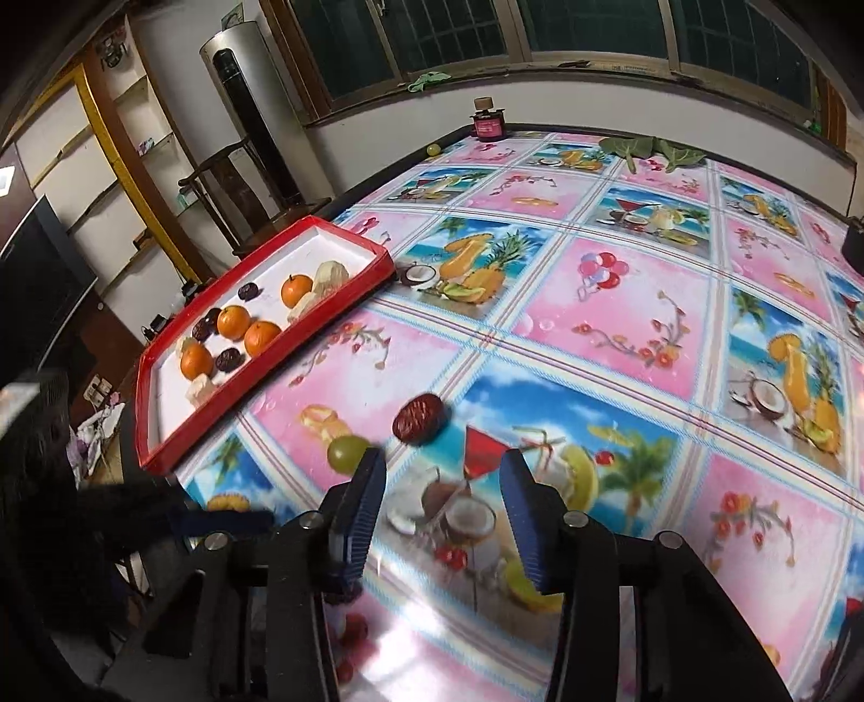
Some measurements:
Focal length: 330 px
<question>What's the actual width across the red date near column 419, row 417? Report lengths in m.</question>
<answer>0.032 m</answer>
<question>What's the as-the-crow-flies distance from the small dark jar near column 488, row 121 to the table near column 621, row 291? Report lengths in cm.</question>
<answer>48.1 cm</answer>
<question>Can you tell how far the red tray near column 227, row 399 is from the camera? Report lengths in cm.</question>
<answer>22.7 cm</answer>
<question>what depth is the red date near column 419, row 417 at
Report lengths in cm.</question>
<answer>17.6 cm</answer>
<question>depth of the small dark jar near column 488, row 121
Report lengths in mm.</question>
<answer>478 mm</answer>
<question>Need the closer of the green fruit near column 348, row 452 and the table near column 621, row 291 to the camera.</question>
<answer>the green fruit</answer>
